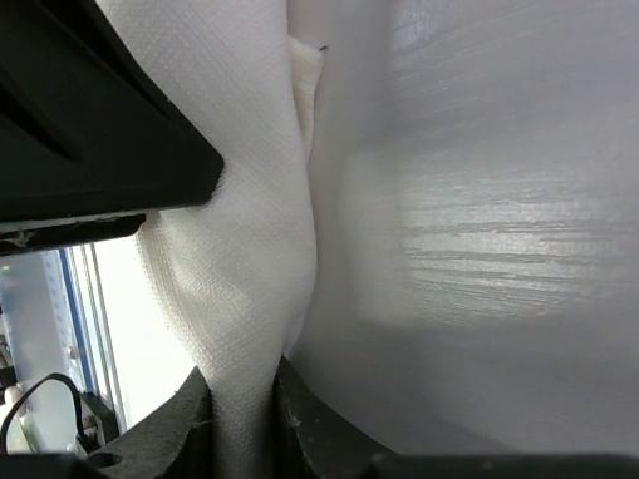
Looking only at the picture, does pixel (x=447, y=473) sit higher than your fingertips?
No

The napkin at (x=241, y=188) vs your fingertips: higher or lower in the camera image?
Higher

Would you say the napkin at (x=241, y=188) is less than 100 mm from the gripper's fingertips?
Yes

